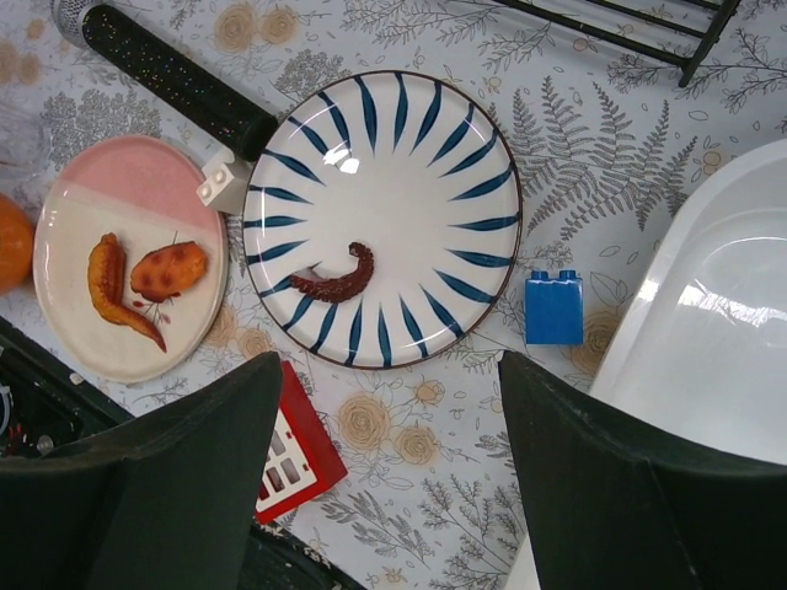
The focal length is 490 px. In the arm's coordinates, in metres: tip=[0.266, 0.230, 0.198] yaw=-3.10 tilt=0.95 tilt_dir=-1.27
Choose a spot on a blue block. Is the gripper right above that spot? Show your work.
Blue block: at (553, 300)
Where the gripper would land: (485, 338)
Error right in the image ≈ 0.044 m
Error up in the image ≈ 0.023 m
Image right, in the arm's axes = (cos(yaw), sin(yaw)) = (cos(-3.10), sin(-3.10)) = (-0.999, -0.042)
Image up, in the arm's axes = (-sin(yaw), cos(yaw)) = (0.042, -0.999)
Move = error right × image right + error up × image up = 0.044 × (-0.999, -0.042) + 0.023 × (0.042, -0.999) = (-0.043, -0.025) m
Goal = tip + move = (0.266, 0.230) + (-0.043, -0.025) = (0.223, 0.205) m
Length of the move = √((-0.043)² + (-0.025)²) = 0.050 m
Lined up (within 0.02 m)? 0.050 ≥ 0.02, so no
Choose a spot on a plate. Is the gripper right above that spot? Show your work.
Plate: at (389, 162)
Where the gripper would land: (485, 338)
Error right in the image ≈ -0.064 m
Error up in the image ≈ 0.121 m
Image right, in the arm's axes = (cos(yaw), sin(yaw)) = (cos(-3.10), sin(-3.10)) = (-0.999, -0.042)
Image up, in the arm's axes = (-sin(yaw), cos(yaw)) = (0.042, -0.999)
Move = error right × image right + error up × image up = -0.064 × (-0.999, -0.042) + 0.121 × (0.042, -0.999) = (0.069, -0.118) m
Goal = tip + move = (0.266, 0.230) + (0.069, -0.118) = (0.335, 0.112) m
Length of the move = √(0.069² + (-0.118)²) = 0.137 m
Lined up (within 0.02 m)? 0.137 ≥ 0.02, so no
